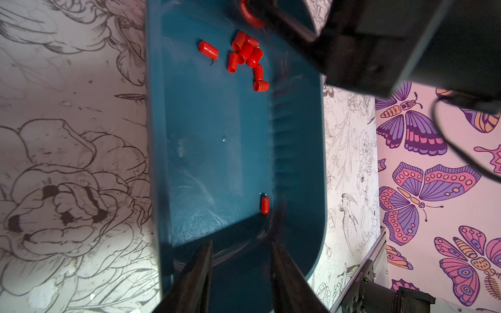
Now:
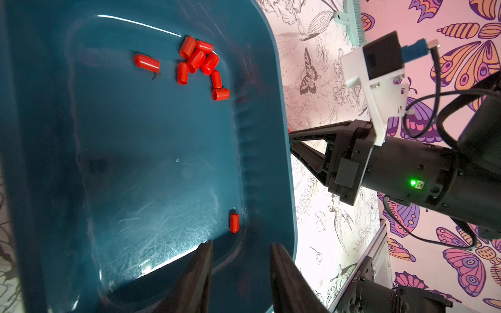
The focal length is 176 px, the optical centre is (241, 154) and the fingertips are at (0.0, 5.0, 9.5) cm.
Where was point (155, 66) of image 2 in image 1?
[214, 53]
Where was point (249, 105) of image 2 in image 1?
[284, 98]
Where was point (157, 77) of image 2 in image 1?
[213, 64]
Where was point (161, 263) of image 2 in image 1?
[207, 232]
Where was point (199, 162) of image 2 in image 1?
[239, 145]
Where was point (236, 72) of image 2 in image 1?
[275, 68]
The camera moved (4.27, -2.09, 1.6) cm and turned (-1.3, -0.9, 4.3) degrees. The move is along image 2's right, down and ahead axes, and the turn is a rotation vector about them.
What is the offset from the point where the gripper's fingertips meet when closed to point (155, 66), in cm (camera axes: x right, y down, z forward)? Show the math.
Match in image 1: (214, 53)
Lens distortion: small
With the camera's turn undone = (214, 53) rotated by (1.3, 0.9, -4.3) degrees = (209, 50)
Shift in x = 209 - 155 = 54 px
Pixels from centre = 209 - 241 = -32 px
Depth = (focal length × move right - pixels from centre × move ahead) / shift = (176 × 4.27 - (-32) × 1.6) / 54 = (751.52 - (-51.2)) / 54 = 802.72 / 54 = 14.9 cm
Right of the camera ≈ -7.3 cm
Down from the camera ≈ -7.0 cm
From the fingertips = (right, down, depth) - fingertips = (-7.3, -7.0, 14.9) - (0.0, 5.0, 9.5) = (-7.3, -12.0, 5.4) cm
Would the fingertips close on that exact spot? no
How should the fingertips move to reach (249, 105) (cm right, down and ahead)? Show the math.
Match in image 1: (284, 98)
Lens distortion: small
With the camera's turn undone = (284, 98) rotated by (1.3, 0.9, -4.3) degrees = (283, 90)
Shift in x = 283 - 249 = 34 px
Pixels from centre = 283 - 241 = 42 px
Depth = (focal length × move right - pixels from centre × move ahead) / shift = (176 × 4.27 - 42 × 1.6) / 34 = (751.52 - 67.2) / 34 = 684.32 / 34 = 20.1 cm
Right of the camera ≈ 0.9 cm
Down from the camera ≈ -5.2 cm
From the fingertips = (right, down, depth) - fingertips = (0.9, -5.2, 20.1) - (0.0, 5.0, 9.5) = (0.9, -10.2, 10.6) cm
Would the fingertips close on that exact spot? no
